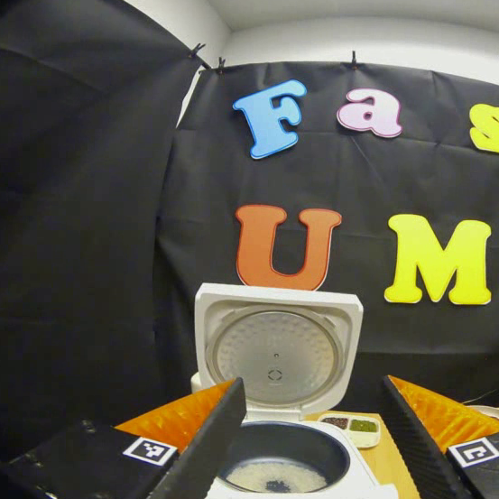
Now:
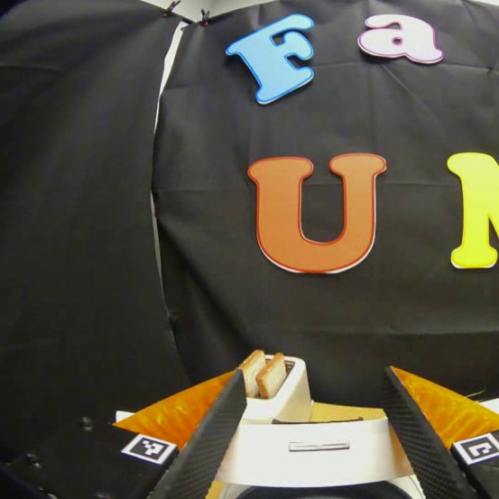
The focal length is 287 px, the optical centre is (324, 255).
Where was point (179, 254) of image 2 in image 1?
[170, 269]
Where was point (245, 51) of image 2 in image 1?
[248, 109]
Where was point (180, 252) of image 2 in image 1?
[171, 268]
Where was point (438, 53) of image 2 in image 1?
[397, 128]
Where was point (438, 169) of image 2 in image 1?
[381, 225]
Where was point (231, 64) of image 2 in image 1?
[235, 118]
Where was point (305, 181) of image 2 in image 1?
[279, 226]
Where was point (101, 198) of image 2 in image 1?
[116, 213]
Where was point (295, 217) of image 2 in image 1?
[268, 253]
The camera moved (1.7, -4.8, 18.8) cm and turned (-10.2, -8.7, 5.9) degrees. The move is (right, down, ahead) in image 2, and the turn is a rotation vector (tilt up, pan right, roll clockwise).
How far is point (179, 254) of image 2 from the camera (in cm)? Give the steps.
Same point in image 1: (170, 269)
Lens distortion: too large to triangulate
Depth by eye ≈ 65.3 cm
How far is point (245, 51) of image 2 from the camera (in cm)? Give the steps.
Same point in image 1: (248, 109)
Lens distortion: too large to triangulate
Depth by eye ≈ 59.3 cm
